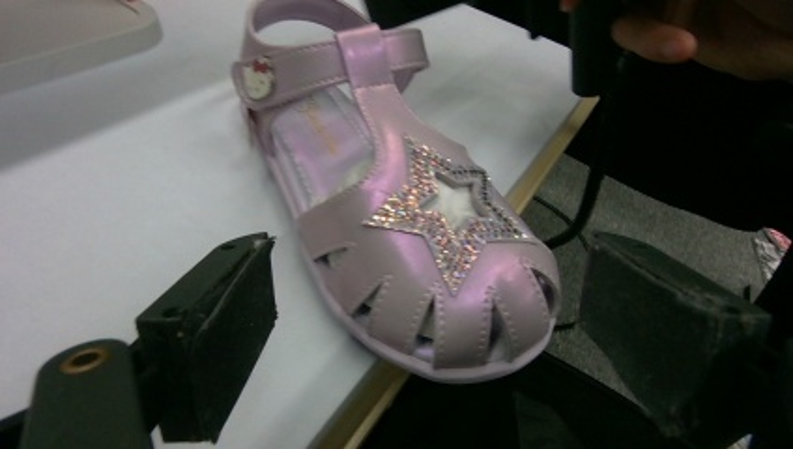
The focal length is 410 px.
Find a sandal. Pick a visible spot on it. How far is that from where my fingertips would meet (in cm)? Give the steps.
Where the fingertips would meet: at (431, 251), depth ≈ 11.4 cm
Sandal: at (432, 266), depth ≈ 11.8 cm
Forward = object depth - fingertip depth = 11.8 - 11.4 = 0.4 cm
Right of the fingertips ≈ 0.1 cm
Down from the fingertips ≈ 0.5 cm
Straight-line distance = sqrt(forward^2 + right^2 + down^2) = sqrt(0.4^2 + 0.1^2 + 0.5^2) = 0.6 cm
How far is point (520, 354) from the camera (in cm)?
11.9
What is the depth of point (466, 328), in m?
0.12
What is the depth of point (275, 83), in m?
0.14
